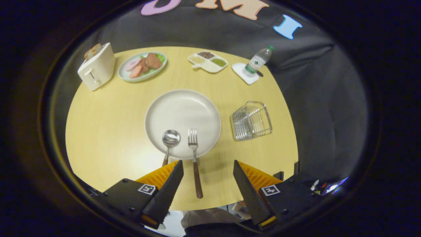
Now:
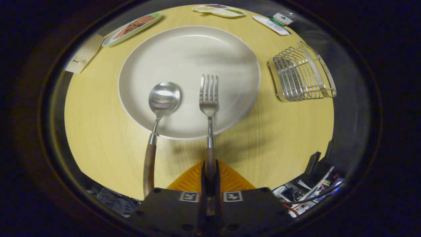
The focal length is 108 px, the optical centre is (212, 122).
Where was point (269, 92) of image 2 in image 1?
[229, 135]
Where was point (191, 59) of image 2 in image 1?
[185, 116]
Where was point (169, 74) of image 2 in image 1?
[173, 124]
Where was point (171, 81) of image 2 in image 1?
[174, 129]
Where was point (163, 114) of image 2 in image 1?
[170, 147]
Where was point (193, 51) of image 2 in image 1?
[186, 111]
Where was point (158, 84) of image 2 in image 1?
[168, 130]
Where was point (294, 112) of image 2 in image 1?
[247, 145]
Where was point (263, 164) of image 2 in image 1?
[228, 178]
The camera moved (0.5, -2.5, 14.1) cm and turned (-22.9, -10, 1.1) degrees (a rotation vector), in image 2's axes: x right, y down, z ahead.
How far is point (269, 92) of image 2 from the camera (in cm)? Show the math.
In image 1: (229, 135)
Lens distortion: too large to triangulate
Depth by eye ≈ 16.6 cm
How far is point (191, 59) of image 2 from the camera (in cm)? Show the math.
In image 1: (185, 116)
Lens distortion: too large to triangulate
Depth by eye ≈ 13.8 cm
